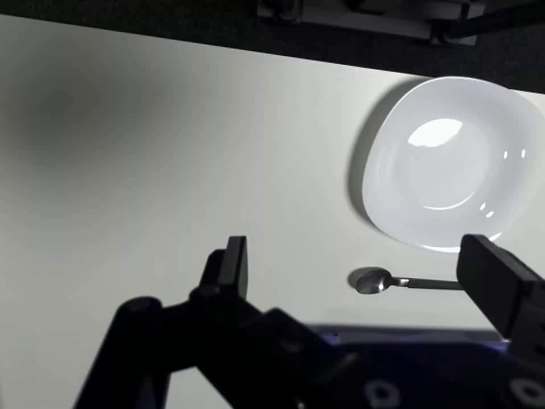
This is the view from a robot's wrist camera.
Q: Depth reading at the spoon at (376, 279)? [cm]
A: 53.7 centimeters
Q: would the white plate at (452, 157) be more than 30 centimeters across
A: No
Q: Estimate the real-world distance between the white plate at (452, 157) and the spoon at (376, 279). [cm]
A: 19.0 centimeters
